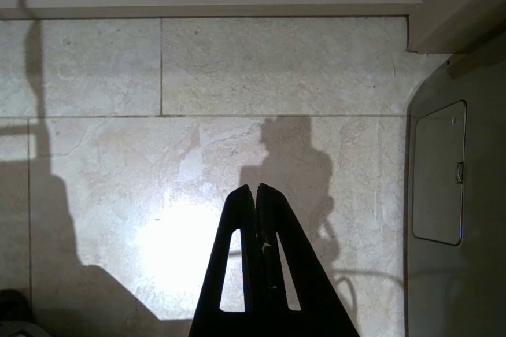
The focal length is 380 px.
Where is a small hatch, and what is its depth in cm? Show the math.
Pixel: (438, 173)
Edge pixels: (435, 241), (440, 108)
Size in the image = √((440 - 435)² + (241 - 108)²) = 133 px
True size ≈ 16.4 cm
Distance from the camera = focal length × true size / size in the image = 380 × 16.4 / 133 = 46.9 cm
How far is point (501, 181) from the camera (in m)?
0.358
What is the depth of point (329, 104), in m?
0.547
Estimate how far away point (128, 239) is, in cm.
55.8
